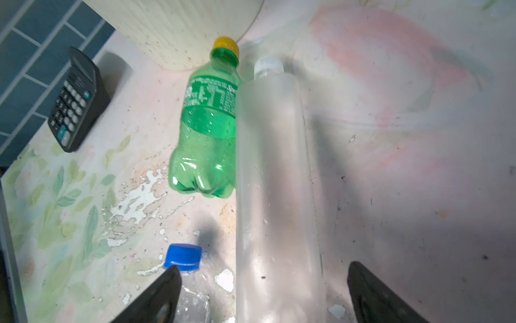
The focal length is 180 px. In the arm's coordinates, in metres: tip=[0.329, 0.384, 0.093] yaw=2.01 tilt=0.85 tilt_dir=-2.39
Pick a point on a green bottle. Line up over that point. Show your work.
Green bottle: at (201, 171)
Where the gripper would land: (270, 267)
Gap right in the picture ≈ -0.058 m
Gap up in the picture ≈ 0.065 m
Picture right, in the arm's axes = (cos(yaw), sin(yaw)) = (cos(2.01), sin(2.01)) = (-0.425, 0.905)
Picture up, in the arm's axes = (-sin(yaw), cos(yaw)) = (-0.905, -0.425)
Move = gap right · picture right + gap up · picture up = -0.058 · (-0.425, 0.905) + 0.065 · (-0.905, -0.425) = (-0.034, -0.080) m
New position = tip + move = (0.329, 0.384) + (-0.034, -0.080) = (0.295, 0.304) m
Length of the move = √((-0.034)² + (-0.080)²) = 0.087 m
Lined up to begin with (within 0.02 m)? 0.087 ≥ 0.02, so no
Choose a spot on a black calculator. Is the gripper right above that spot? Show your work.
Black calculator: at (83, 99)
Where the gripper would land: (270, 267)
Gap right in the picture ≈ -0.320 m
Gap up in the picture ≈ 0.215 m
Picture right, in the arm's axes = (cos(yaw), sin(yaw)) = (cos(2.01), sin(2.01)) = (-0.425, 0.905)
Picture up, in the arm's axes = (-sin(yaw), cos(yaw)) = (-0.905, -0.425)
Move = gap right · picture right + gap up · picture up = -0.320 · (-0.425, 0.905) + 0.215 · (-0.905, -0.425) = (-0.059, -0.381) m
New position = tip + move = (0.329, 0.384) + (-0.059, -0.381) = (0.270, 0.003) m
Length of the move = √((-0.059)² + (-0.381)²) = 0.386 m
Lined up (within 0.02 m)? 0.386 ≥ 0.02, so no
